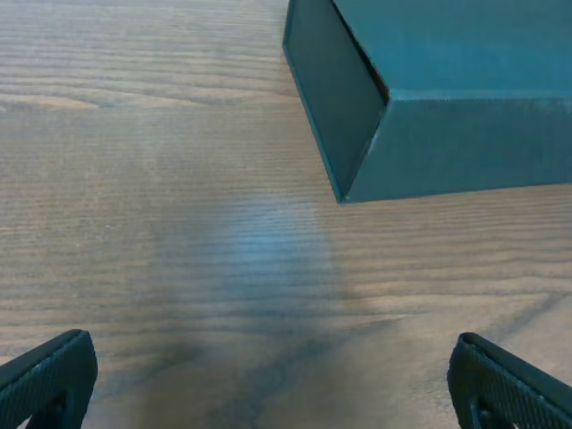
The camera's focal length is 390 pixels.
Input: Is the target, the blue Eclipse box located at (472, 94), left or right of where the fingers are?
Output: right
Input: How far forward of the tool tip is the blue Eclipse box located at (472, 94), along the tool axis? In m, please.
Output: roughly 0.128 m
